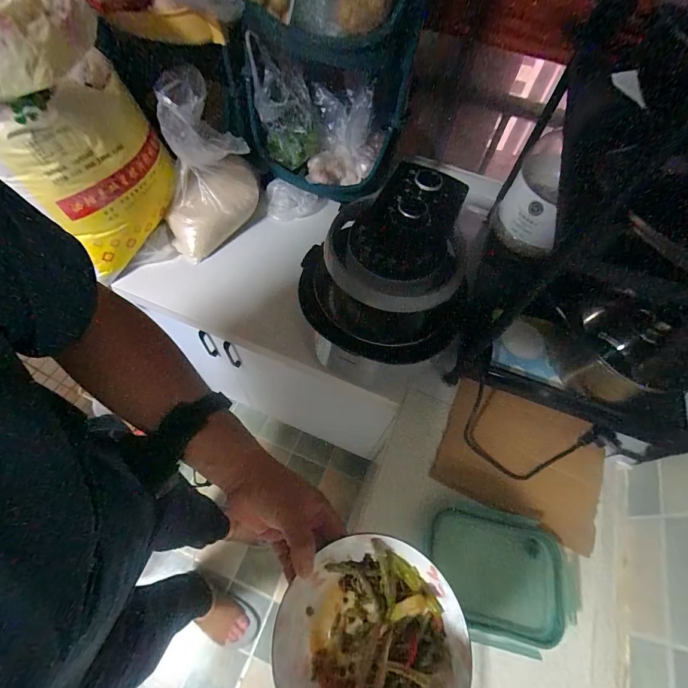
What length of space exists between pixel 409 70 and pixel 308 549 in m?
0.689

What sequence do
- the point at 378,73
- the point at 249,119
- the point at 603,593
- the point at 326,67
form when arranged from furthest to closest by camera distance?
1. the point at 249,119
2. the point at 326,67
3. the point at 378,73
4. the point at 603,593

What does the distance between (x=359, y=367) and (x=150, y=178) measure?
0.559m

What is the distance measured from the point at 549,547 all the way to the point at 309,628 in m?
0.387

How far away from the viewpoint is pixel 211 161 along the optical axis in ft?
2.253

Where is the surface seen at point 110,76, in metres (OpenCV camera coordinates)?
(-0.416, -0.478, 0.620)

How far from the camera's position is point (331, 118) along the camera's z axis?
2.434 feet

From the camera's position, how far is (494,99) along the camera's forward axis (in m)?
0.694

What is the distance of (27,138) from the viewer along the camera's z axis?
21.02 inches

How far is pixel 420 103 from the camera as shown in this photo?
2.083 ft

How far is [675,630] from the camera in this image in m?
0.419

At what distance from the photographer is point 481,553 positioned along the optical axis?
534mm

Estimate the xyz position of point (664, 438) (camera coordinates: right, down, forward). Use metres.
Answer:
(0.547, 0.162, 0.593)

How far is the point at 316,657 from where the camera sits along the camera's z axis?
0.338 metres

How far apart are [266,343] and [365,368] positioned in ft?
0.671

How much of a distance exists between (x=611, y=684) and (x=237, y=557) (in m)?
1.072

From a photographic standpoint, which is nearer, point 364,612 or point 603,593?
point 364,612

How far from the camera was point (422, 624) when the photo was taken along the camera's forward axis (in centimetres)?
33.7

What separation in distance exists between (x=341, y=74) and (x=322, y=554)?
773mm

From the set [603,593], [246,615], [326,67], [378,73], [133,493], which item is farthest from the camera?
[246,615]

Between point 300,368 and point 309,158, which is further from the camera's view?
point 309,158

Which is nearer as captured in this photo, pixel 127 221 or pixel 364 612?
pixel 364 612

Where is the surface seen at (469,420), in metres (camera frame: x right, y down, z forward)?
(0.224, 0.136, 0.618)
